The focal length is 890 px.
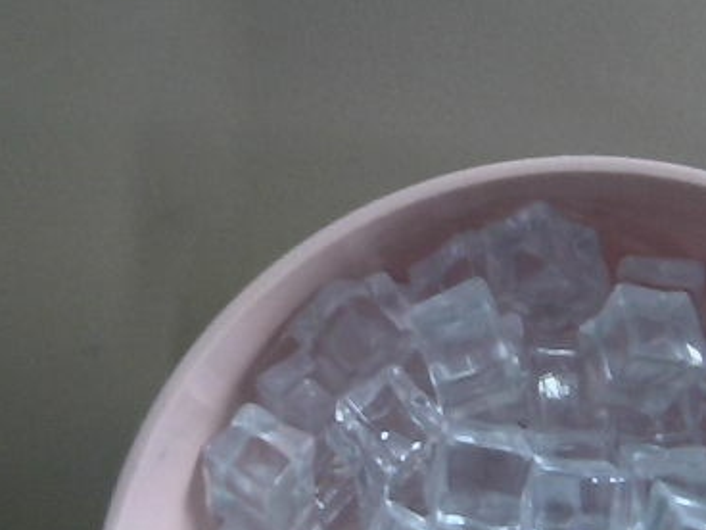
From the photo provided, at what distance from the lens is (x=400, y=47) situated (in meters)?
0.29

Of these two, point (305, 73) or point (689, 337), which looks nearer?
point (689, 337)

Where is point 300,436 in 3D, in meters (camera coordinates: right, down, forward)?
(-0.014, 0.046, 0.239)

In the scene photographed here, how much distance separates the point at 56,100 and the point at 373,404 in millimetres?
156

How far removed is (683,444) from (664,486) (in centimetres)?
1.3

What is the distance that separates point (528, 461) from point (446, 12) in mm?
151

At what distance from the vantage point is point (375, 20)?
0.971ft

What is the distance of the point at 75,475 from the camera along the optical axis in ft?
0.99

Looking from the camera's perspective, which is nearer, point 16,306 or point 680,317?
point 680,317

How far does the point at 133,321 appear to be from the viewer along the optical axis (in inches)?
11.86

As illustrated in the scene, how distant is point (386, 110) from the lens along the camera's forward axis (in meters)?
0.30

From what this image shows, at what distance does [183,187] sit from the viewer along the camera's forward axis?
0.985 feet

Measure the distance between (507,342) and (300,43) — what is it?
13.0cm

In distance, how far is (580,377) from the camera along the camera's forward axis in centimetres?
22.8

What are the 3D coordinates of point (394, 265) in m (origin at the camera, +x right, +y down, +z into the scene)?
(0.012, 0.000, 0.246)

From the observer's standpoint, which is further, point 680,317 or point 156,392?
point 156,392

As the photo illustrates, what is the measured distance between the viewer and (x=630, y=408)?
0.747 feet

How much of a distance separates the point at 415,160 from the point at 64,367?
137mm

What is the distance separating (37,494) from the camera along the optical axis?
303 mm

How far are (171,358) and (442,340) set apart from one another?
10.9cm

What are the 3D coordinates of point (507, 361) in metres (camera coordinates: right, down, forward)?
(0.040, 0.025, 0.231)
